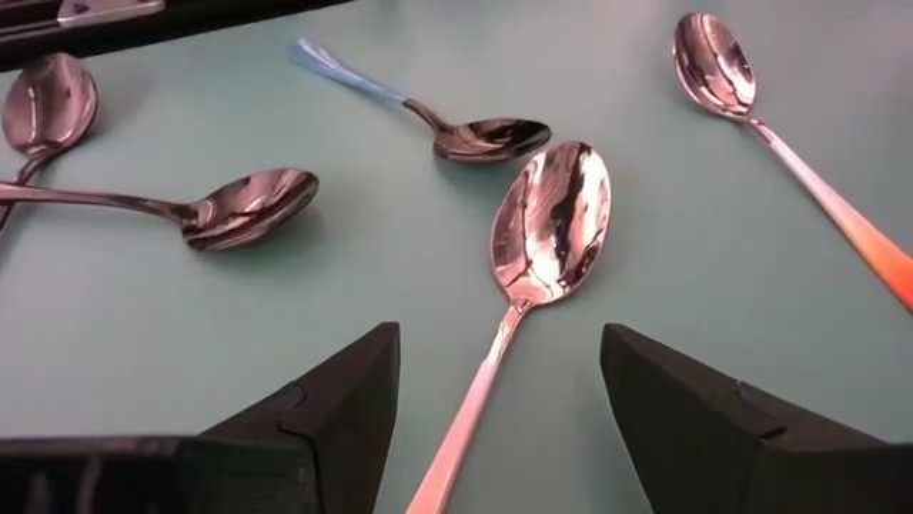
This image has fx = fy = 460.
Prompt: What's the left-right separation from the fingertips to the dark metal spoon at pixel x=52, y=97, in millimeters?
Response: left by 180 millimeters

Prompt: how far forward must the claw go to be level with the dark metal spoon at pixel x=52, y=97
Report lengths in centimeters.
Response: 10.4 centimeters

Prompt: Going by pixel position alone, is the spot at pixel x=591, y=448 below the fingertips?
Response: yes

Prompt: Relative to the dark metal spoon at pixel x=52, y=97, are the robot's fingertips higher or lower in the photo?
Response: lower

